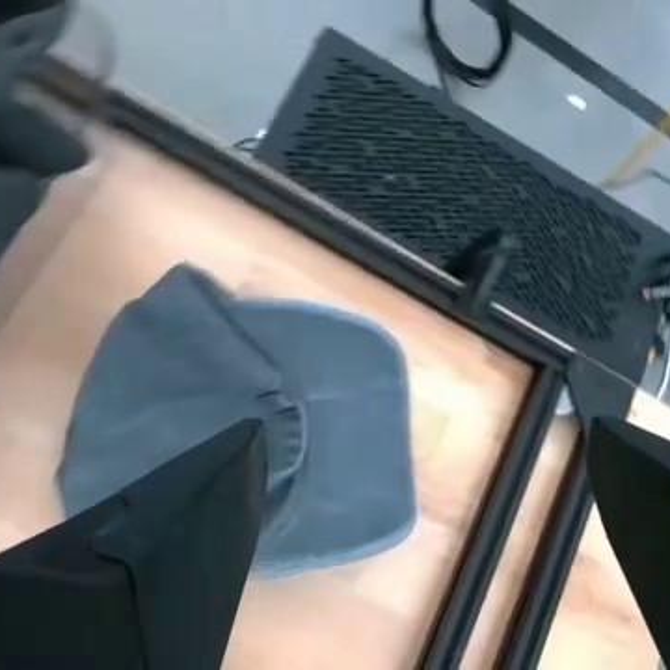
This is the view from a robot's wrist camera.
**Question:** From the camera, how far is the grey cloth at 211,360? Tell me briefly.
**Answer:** Roughly 37.6 cm from the viewpoint.

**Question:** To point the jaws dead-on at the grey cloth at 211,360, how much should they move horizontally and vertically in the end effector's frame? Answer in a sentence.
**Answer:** Go 10.8 cm to the left and 8.7 cm down.

